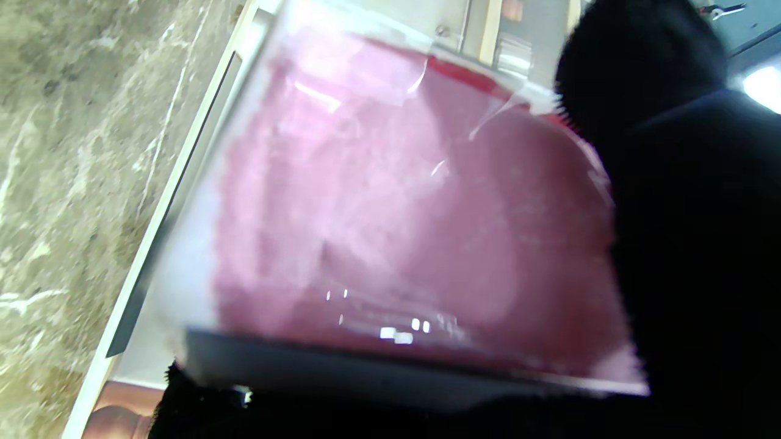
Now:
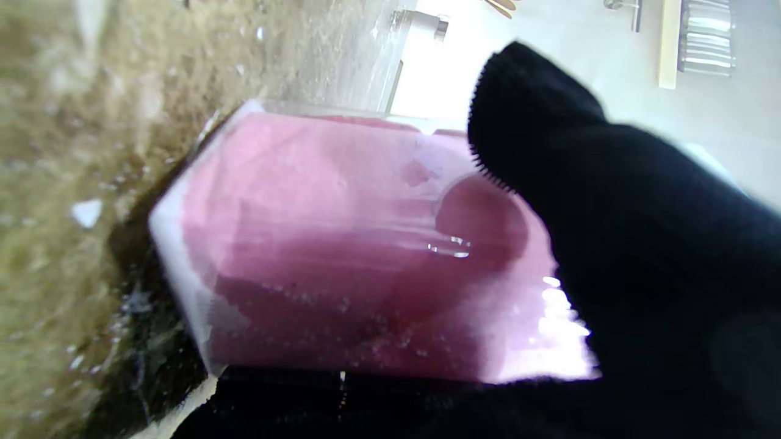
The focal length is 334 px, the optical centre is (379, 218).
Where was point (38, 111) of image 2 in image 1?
out of view
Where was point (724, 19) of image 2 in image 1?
[524, 60]
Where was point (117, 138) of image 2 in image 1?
out of view
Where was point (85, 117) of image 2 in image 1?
out of view
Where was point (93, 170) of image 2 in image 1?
out of view
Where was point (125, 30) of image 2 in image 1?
out of view
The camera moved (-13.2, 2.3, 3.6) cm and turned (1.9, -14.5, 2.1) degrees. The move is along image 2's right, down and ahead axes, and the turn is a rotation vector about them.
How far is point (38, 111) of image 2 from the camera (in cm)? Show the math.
Match in image 1: out of view, so can't triangulate
Depth by eye ≈ 4.9 cm
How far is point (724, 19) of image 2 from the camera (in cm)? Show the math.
Match in image 1: (524, 60)
Lens distortion: too large to triangulate
Depth by eye ≈ 50.5 cm
